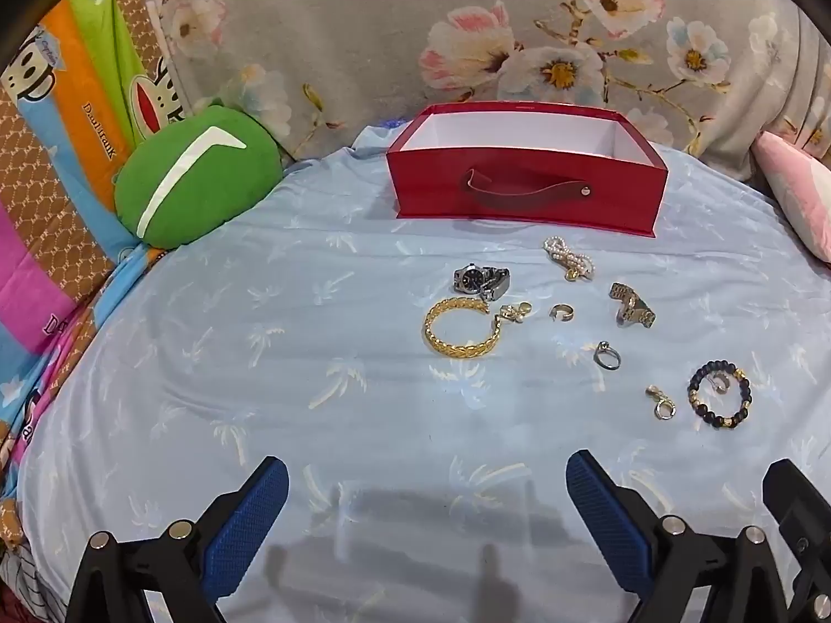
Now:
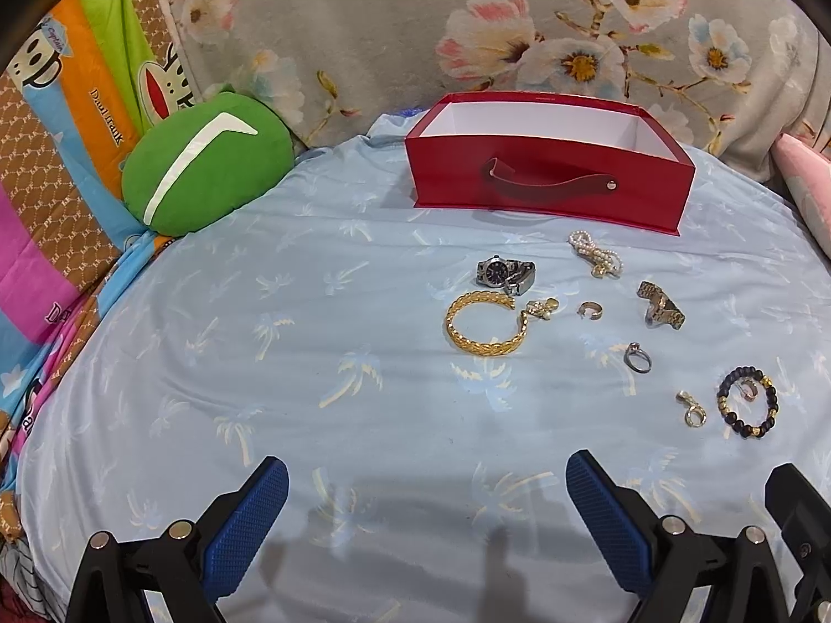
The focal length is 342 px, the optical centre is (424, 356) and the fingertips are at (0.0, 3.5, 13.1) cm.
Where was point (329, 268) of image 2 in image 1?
[317, 278]
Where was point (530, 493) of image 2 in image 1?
[504, 483]
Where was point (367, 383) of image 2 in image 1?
[352, 385]
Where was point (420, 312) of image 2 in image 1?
[402, 318]
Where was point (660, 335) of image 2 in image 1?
[630, 334]
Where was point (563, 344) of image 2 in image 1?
[536, 345]
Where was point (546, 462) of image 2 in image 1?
[520, 455]
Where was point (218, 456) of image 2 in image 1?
[215, 458]
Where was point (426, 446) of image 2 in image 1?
[408, 444]
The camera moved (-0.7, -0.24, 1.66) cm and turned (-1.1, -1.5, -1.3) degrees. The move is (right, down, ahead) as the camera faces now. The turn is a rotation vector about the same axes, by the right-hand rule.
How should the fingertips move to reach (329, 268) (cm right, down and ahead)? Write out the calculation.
Same point in image 1: (317, 278)
Lens distortion: small
Corrected for the turn = (317, 278) rotated by (1.1, 1.5, 1.3) degrees = (328, 269)
Parallax in x = 328 − 329 = -1 px, too small to triangulate
Depth ≈ 31.7 cm
Right of the camera ≈ -9.2 cm
Down from the camera ≈ -8.6 cm
From the fingertips = (right, down, depth) − fingertips = (-9.2, -8.6, 31.7) − (0.0, 3.5, 13.1) = (-9.2, -12.1, 18.6) cm
Would the fingertips close on that exact spot? no
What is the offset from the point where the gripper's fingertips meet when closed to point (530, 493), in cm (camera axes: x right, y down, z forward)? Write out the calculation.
Same point in image 1: (504, 483)
Lens distortion: too large to triangulate
Depth ≈ 15.6 cm
Right of the camera ≈ 5.4 cm
Down from the camera ≈ 6.9 cm
From the fingertips = (right, down, depth) − fingertips = (5.4, 6.9, 15.6) − (0.0, 3.5, 13.1) = (5.4, 3.4, 2.5) cm
Would the fingertips close on that exact spot? no
